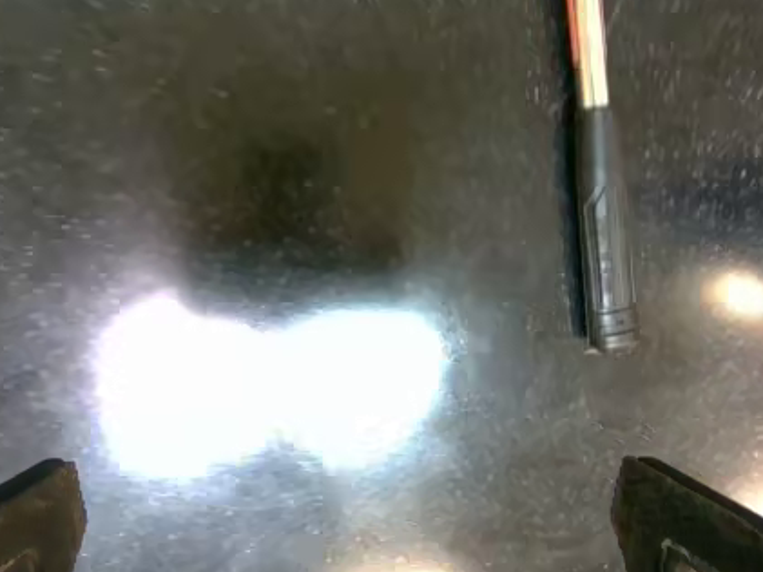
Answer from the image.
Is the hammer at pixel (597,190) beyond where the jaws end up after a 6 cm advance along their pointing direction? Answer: yep
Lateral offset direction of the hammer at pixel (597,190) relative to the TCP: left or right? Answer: right
